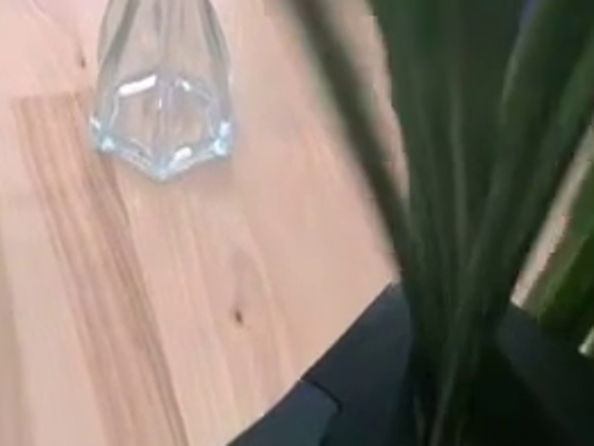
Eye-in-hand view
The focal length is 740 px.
### how much deeper in the frame is the surface at (340,287) than the surface at (547,410)
A: 46 mm B: 223 mm C: 132 mm D: 78 mm
B

### how much further is the surface at (17,103) than the surface at (415,317) from the cam
A: 129 mm B: 236 mm
B

### Please report the distance between the lens and the surface at (53,171).
A: 697 mm B: 308 mm C: 464 mm
B

### Range to the surface at (108,403)?
A: 447 mm B: 147 mm C: 780 mm D: 257 mm
D

### Camera-to-surface at (71,162) range?
A: 312 mm B: 622 mm C: 2477 mm D: 1241 mm
A

### I need the actual distance from the surface at (415,317) to the surface at (108,403), not the on-screen one.
A: 609 mm B: 280 mm C: 190 mm D: 413 mm
C

### Now find how far the surface at (17,103) is from the surface at (71,162).
A: 79 mm B: 41 mm
B

